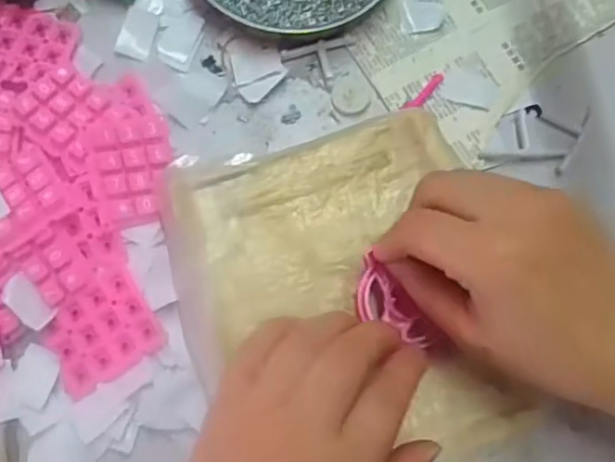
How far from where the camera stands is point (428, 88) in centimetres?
37.1

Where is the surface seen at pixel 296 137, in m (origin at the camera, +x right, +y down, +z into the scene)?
(-0.007, -0.056, 0.365)

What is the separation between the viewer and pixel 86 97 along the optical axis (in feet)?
1.13

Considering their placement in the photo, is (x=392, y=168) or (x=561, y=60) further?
(x=561, y=60)

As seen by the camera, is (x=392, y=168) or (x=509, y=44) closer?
(x=392, y=168)

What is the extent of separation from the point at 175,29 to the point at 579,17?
25.1cm

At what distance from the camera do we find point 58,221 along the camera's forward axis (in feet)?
1.05

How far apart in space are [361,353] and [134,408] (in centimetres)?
13.3

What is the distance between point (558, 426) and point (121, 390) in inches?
9.23

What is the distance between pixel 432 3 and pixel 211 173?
180 mm

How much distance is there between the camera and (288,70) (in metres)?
0.37

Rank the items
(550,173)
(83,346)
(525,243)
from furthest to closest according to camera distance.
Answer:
(550,173) → (83,346) → (525,243)

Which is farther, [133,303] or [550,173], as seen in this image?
[550,173]

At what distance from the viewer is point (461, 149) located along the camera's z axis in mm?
364

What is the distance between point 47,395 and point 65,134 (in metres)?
0.14

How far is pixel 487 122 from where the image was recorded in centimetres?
37.0

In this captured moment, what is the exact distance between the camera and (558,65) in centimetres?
37.9

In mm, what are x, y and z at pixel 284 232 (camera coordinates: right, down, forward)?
(-13, 0, 325)

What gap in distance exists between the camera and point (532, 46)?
1.248ft

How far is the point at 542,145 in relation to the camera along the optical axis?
367mm

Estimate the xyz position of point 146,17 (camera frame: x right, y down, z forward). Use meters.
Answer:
(-0.099, -0.131, 0.368)

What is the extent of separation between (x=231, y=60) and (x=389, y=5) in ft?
0.35

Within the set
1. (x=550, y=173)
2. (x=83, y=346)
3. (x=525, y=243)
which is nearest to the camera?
(x=525, y=243)
